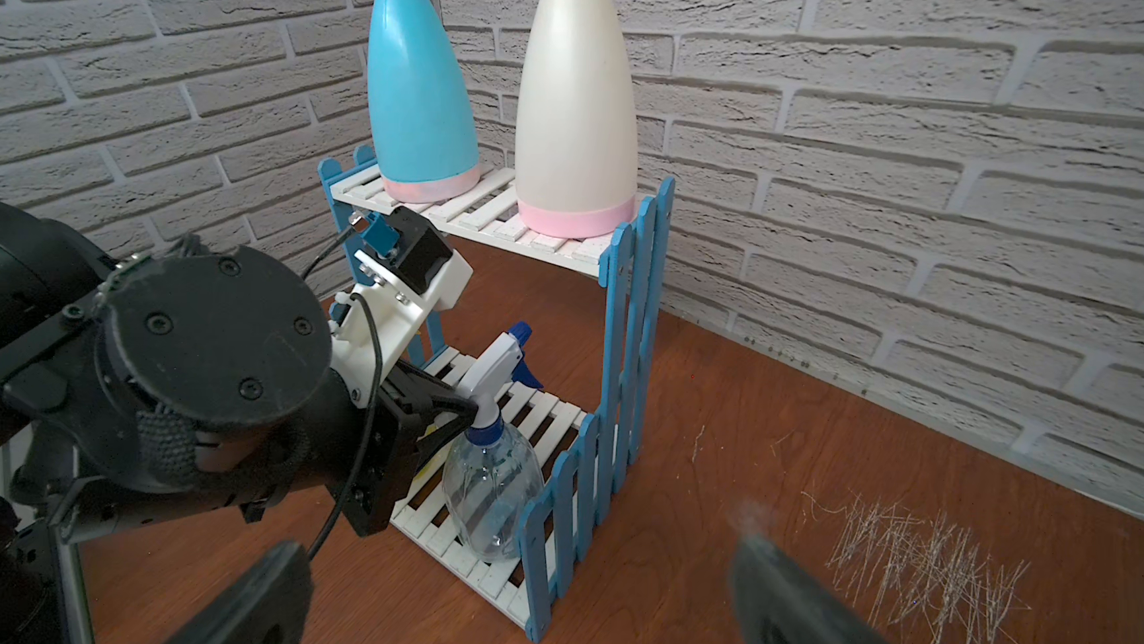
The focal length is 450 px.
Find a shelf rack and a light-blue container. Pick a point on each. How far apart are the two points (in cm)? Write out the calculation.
Shelf rack: pixel (588, 441), depth ≈ 34.2 cm
Light-blue container: pixel (421, 108), depth ≈ 33.4 cm
Offset in the image plane ≈ 26.7 cm
Depth offset = 34.2 - 33.4 = 0.8 cm
Distance = √(offset in the image plane² + depth offset²) = √(26.7² + 0.8²) = 26.7 cm
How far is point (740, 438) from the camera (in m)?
0.513
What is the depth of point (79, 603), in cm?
40.9
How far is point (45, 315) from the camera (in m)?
0.158
